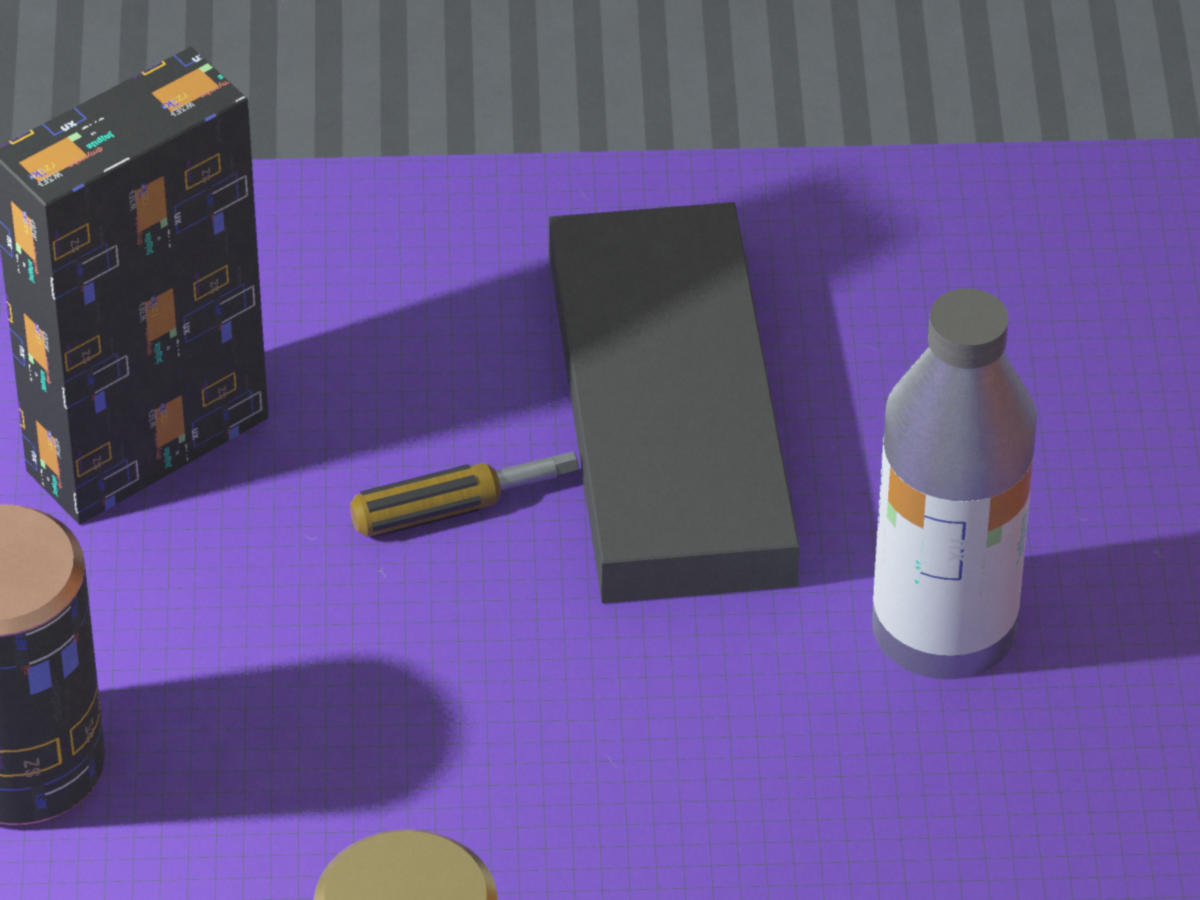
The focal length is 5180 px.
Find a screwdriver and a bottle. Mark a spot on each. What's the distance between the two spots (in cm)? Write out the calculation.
Screwdriver: at (447, 493), depth ≈ 212.2 cm
Bottle: at (954, 496), depth ≈ 199.7 cm
Gap across the image ≈ 19.9 cm
Depth gap = 212.2 - 199.7 = 12.5 cm
Distance = √(gap across the image² + depth gap²) = √(19.9² + 12.5²) = 23.5 cm
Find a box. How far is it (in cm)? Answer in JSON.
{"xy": [133, 283], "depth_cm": 205.9}
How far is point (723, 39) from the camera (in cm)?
363.1
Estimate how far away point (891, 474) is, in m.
2.01
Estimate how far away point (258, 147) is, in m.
3.56
